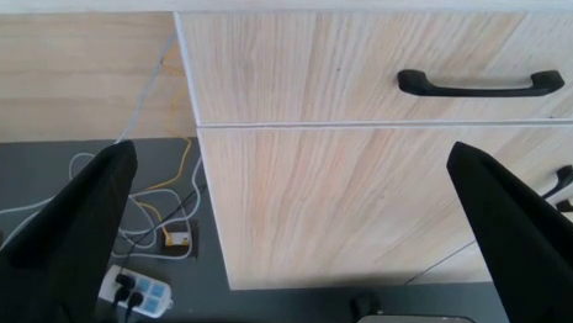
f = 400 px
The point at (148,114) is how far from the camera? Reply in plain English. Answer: The depth of the point at (148,114) is 106.2 centimetres.
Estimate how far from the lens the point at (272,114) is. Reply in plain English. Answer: The camera sees the point at (272,114) at a depth of 35.1 centimetres.
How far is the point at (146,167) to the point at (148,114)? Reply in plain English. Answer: The distance from the point at (146,167) to the point at (148,114) is 15.5 centimetres.
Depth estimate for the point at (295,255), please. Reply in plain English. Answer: The point at (295,255) lies at roughly 74.2 centimetres from the camera.
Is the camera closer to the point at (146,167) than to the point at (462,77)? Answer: No.
